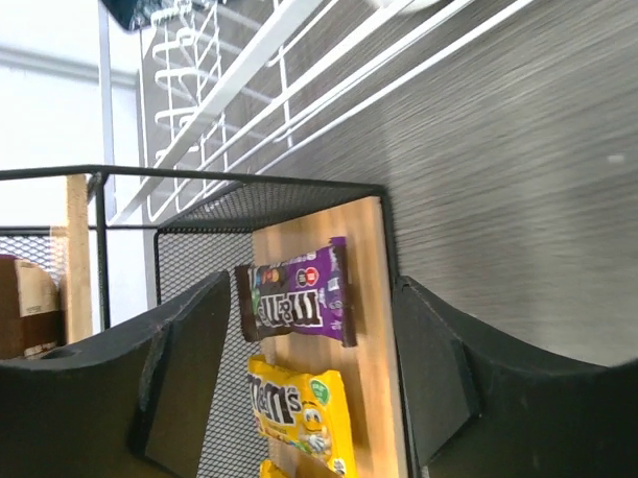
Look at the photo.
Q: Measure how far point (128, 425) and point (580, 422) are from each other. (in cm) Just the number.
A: 7.1
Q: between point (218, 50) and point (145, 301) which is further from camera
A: point (145, 301)
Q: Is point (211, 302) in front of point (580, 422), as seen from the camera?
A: No
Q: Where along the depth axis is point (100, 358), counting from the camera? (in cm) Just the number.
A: 7.1
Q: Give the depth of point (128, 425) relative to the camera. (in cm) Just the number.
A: 7.2
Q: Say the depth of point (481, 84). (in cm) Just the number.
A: 19.6
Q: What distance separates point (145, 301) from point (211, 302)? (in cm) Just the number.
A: 71.2
